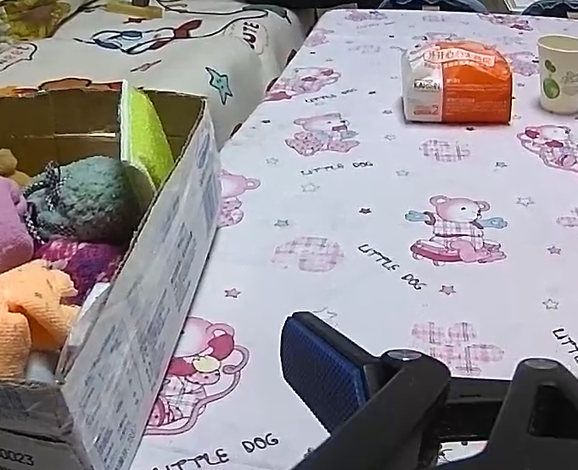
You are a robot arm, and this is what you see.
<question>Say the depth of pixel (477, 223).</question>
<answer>44.9cm.</answer>
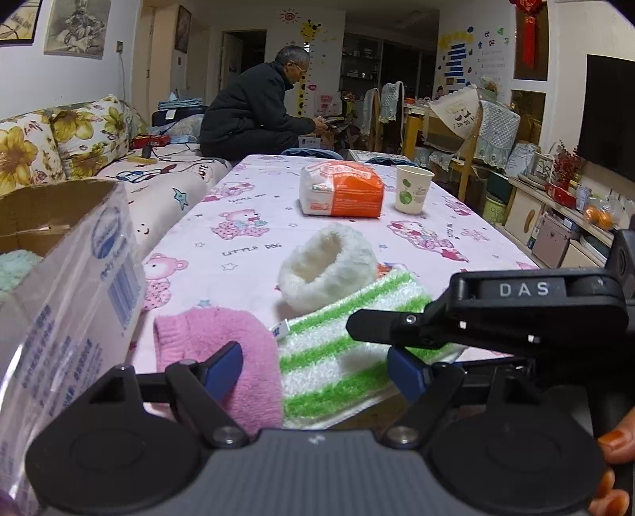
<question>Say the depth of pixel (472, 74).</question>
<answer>165.9cm.</answer>
